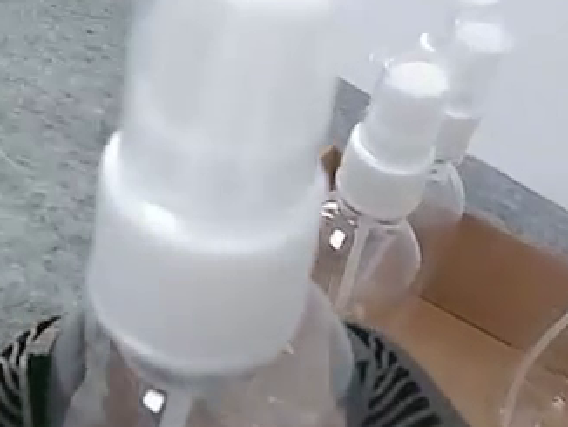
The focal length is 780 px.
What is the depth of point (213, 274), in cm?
9.6
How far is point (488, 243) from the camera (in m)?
0.330
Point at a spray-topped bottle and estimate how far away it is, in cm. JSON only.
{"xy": [366, 267], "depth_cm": 22.6}
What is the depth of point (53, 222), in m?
0.330
